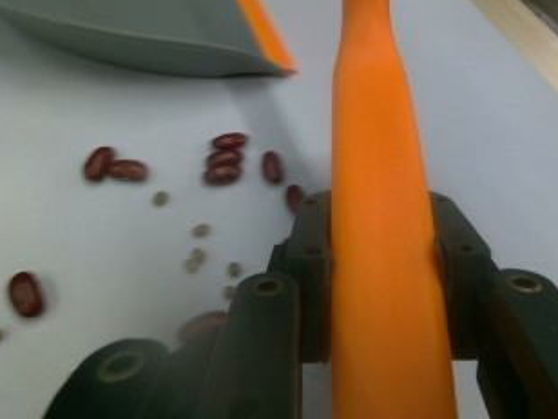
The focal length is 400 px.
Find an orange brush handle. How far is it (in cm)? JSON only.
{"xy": [390, 350], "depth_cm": 6.9}
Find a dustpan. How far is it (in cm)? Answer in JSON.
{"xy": [182, 29], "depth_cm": 20.1}
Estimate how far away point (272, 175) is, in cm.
16.5
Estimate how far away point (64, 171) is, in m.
0.148
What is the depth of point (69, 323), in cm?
11.9
